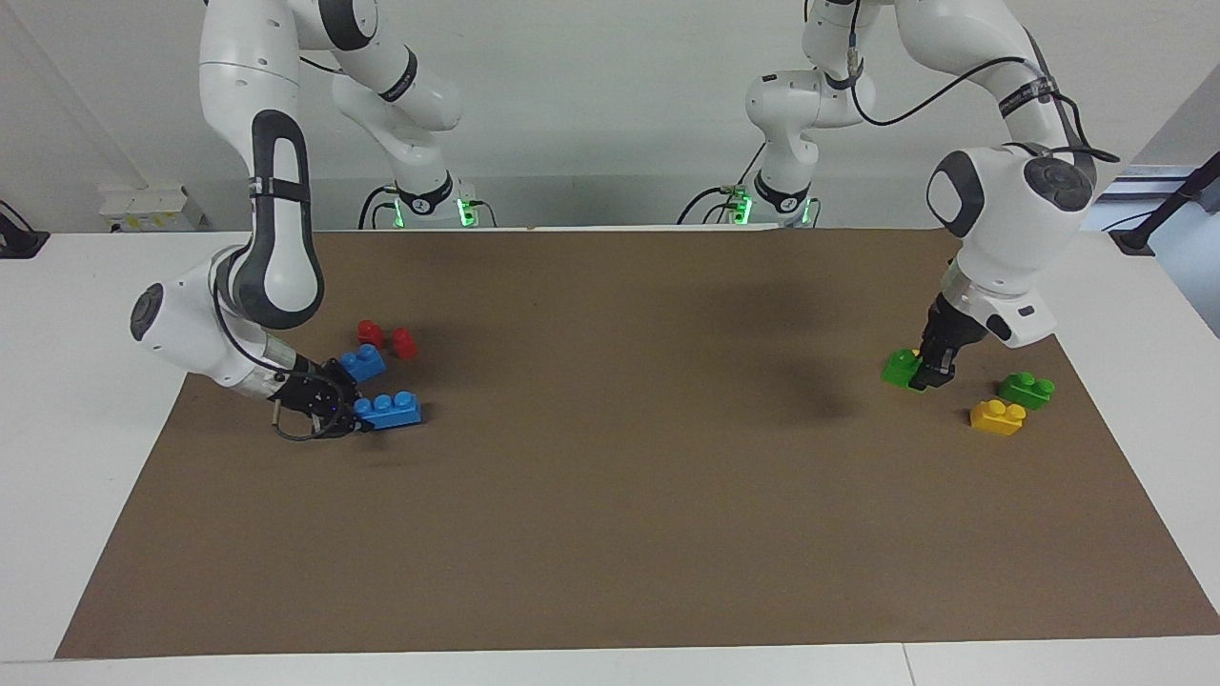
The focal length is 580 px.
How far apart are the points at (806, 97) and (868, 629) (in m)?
0.913
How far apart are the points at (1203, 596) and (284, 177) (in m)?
1.371
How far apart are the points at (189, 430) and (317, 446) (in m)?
0.217
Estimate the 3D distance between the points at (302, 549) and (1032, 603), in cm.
104.7
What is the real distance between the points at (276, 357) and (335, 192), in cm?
132.9
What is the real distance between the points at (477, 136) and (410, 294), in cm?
82.5
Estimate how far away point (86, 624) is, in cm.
78.8
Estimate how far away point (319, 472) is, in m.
0.921
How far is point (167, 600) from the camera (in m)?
0.807
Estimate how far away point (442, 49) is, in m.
1.547
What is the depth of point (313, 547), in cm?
85.3
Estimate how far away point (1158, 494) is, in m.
0.929
